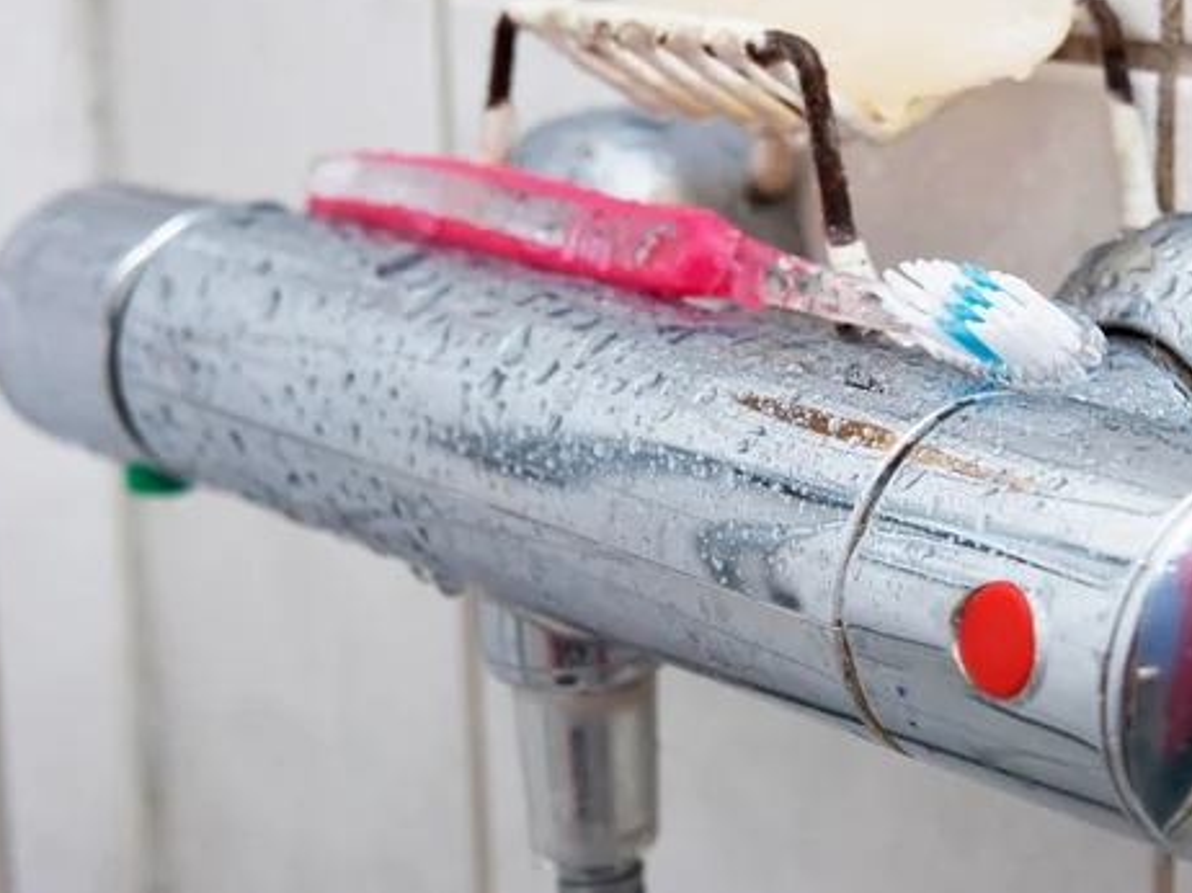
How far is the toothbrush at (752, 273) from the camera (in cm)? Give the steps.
Edge pixels: (316, 163), (1103, 358)
Actual size parallel to the image plane: about 11.2 cm
Apparent size = sqrt((1103 - 316)^2 + (358 - 163)^2) = 811 px
Focal length: about 3530 px
Distance = focal length * actual size / apparent size = 3530 * 11.2 / 811 = 48.7 cm
